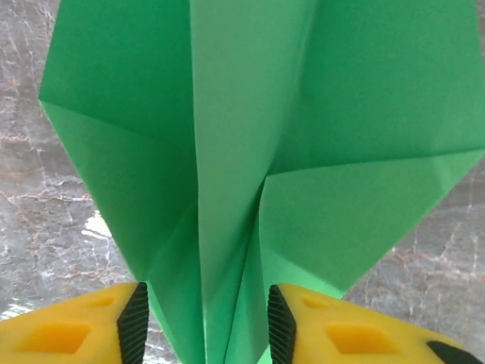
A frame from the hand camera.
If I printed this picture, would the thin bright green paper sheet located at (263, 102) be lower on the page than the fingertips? No.
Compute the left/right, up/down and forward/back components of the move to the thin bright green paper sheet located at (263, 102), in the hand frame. 12 mm right, 48 mm up and 12 mm forward to reach the thin bright green paper sheet.
